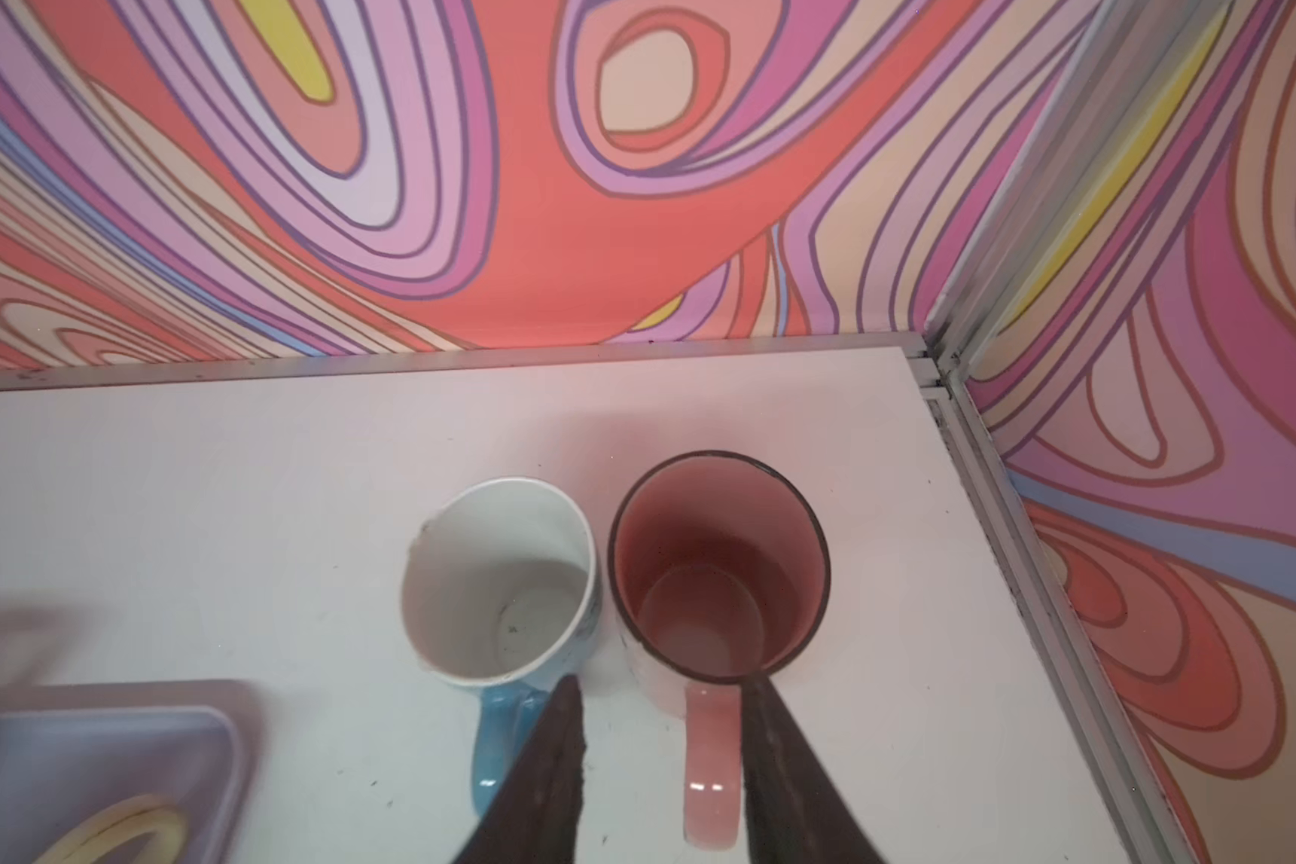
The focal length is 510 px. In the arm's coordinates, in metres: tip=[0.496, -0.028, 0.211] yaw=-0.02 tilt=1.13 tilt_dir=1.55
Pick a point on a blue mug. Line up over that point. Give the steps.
Blue mug: at (498, 578)
Spot straight below the gripper: (648, 781)
Gap right in the image ≈ -0.082 m
Gap up in the image ≈ 0.085 m
Image right, in the arm's axes = (cos(yaw), sin(yaw)) = (cos(-0.02), sin(-0.02)) = (1.000, -0.020)
Image up, in the arm's axes = (-sin(yaw), cos(yaw)) = (0.020, 1.000)
Move = gap right × image right + gap up × image up = -0.082 × (1.000, -0.020) + 0.085 × (0.020, 1.000) = (-0.080, 0.087) m
New position = tip + move = (0.496, -0.028) + (-0.080, 0.087) = (0.416, 0.059) m
Length of the move = √((-0.080)² + 0.087²) = 0.118 m
Already lined up (within 0.02 m)? 0.118 ≥ 0.02, so no
